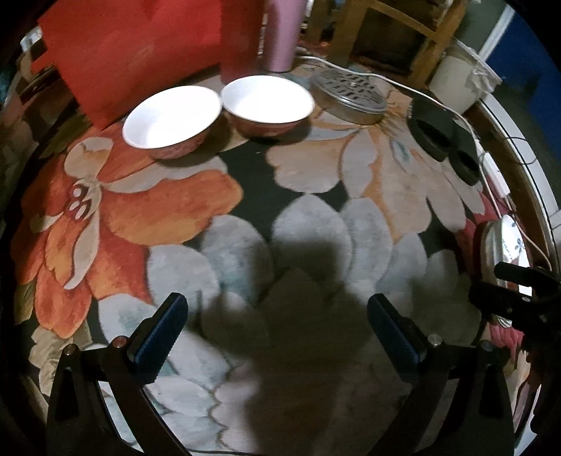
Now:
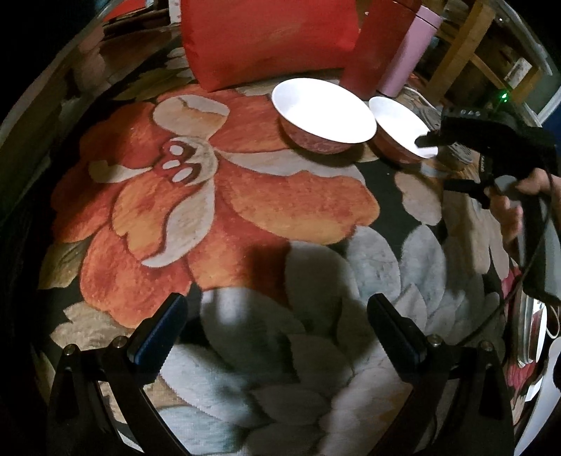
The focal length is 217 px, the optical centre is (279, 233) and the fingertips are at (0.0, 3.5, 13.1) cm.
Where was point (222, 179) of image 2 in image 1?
[104, 207]
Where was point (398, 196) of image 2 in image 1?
[270, 172]
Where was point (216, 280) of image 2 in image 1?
[105, 291]
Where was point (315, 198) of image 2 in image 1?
[172, 201]
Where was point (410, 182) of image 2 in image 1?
[288, 153]
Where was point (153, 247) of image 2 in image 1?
[68, 273]
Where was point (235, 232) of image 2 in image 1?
[112, 249]
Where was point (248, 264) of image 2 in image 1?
[122, 273]
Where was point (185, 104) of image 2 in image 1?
[84, 148]
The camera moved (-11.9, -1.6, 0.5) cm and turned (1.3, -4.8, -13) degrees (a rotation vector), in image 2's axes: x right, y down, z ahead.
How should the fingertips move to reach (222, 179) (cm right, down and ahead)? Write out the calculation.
Match in image 1: (104, 207)
Lens distortion: too large to triangulate
Depth by eye ≈ 19.9 cm
Right of the camera ≈ -5.6 cm
Down from the camera ≈ -5.2 cm
From the fingertips = (right, down, depth) − fingertips = (-5.6, -5.2, 19.9) − (0.0, 3.5, 13.1) = (-5.6, -8.7, 6.8) cm
Between the fingers? no
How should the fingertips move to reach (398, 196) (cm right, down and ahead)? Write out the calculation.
Match in image 1: (270, 172)
Lens distortion: too large to triangulate
Depth by eye ≈ 23.0 cm
Right of the camera ≈ 14.3 cm
Down from the camera ≈ -4.5 cm
From the fingertips = (right, down, depth) − fingertips = (14.3, -4.5, 23.0) − (0.0, 3.5, 13.1) = (14.3, -8.0, 9.9) cm
Between the fingers? no
